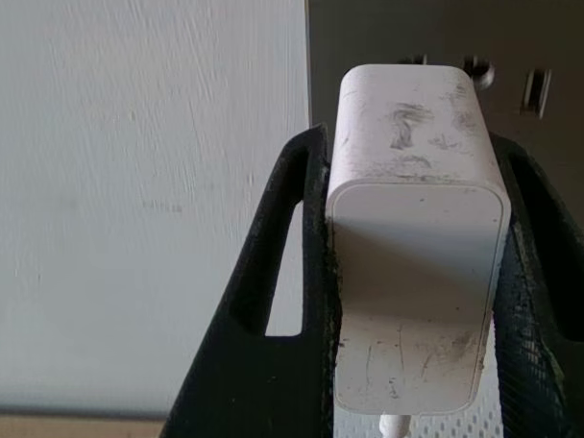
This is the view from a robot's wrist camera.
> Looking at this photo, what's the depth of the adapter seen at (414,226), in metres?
It's roughly 0.098 metres from the lens.
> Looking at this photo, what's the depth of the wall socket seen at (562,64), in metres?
It's roughly 0.163 metres from the lens.
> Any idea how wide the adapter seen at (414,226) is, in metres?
I'd estimate 0.027 metres.
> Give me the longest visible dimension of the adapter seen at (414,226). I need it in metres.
My estimate is 0.069 metres.
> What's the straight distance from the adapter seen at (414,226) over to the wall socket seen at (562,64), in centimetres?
About 8.7 centimetres.
